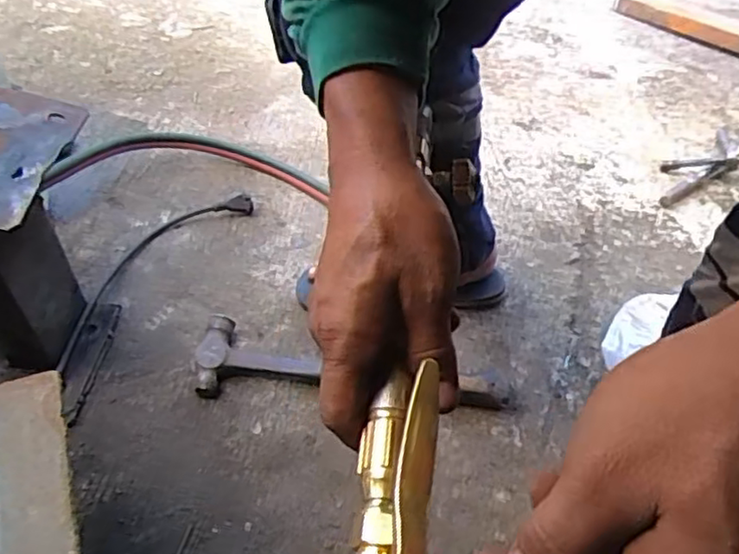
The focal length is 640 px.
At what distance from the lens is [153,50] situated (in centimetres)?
132.0

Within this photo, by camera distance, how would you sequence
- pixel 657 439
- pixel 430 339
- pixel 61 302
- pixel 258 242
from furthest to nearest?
pixel 258 242 > pixel 61 302 > pixel 430 339 > pixel 657 439

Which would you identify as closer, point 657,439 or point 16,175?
point 657,439

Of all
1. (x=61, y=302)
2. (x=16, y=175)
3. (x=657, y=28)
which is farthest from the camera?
(x=657, y=28)

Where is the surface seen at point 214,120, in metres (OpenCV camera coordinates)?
(-0.274, -0.276, 1.120)

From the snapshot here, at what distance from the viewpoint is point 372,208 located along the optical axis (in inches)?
11.53

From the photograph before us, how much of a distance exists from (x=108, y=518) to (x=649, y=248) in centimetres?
76.9

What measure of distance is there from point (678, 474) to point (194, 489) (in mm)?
545

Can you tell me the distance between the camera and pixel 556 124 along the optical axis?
48.27 inches

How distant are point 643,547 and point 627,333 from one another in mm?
614

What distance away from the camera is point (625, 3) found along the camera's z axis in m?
1.826

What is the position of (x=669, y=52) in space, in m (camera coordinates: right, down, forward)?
(0.723, -0.545, 1.607)

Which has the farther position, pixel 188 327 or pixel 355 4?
pixel 188 327

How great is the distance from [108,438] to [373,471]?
466 mm

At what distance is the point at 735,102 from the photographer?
1.407 metres

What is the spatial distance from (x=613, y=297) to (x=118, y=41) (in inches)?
43.33

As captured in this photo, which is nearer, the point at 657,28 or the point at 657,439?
the point at 657,439

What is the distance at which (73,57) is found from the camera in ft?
4.094

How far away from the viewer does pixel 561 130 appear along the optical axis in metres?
1.205

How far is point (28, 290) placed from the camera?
24.08 inches

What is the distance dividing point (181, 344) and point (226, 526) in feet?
0.709

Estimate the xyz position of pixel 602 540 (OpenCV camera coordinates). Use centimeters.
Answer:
(6.5, 7.3, 18.5)

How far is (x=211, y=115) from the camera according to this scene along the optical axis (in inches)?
44.71
